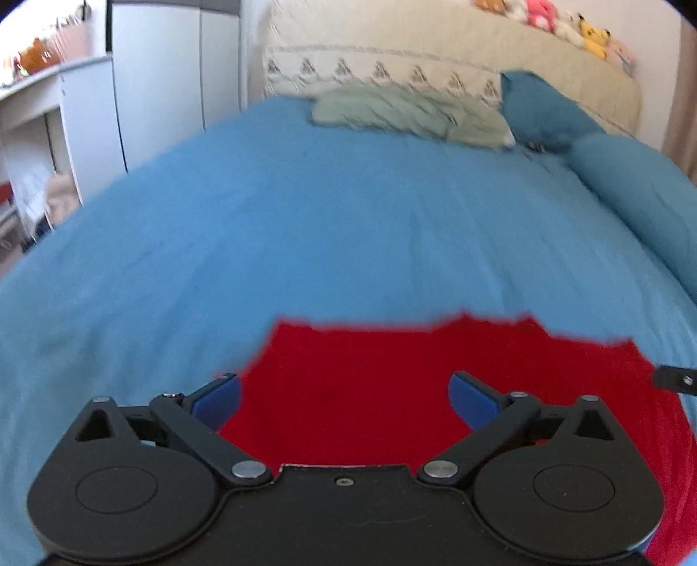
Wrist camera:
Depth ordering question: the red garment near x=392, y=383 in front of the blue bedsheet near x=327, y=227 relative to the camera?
Yes

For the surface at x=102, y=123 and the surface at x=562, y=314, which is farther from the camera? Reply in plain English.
Comparing the surface at x=562, y=314 and the surface at x=102, y=123, the more distant object is the surface at x=102, y=123.

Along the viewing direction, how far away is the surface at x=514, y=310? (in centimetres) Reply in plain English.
Seen from the camera, the surface at x=514, y=310 lies at a depth of 32.1 centimetres.

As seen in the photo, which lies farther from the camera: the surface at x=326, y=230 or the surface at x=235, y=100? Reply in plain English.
Of the surface at x=326, y=230 and the surface at x=235, y=100, the one sitting further away is the surface at x=235, y=100.

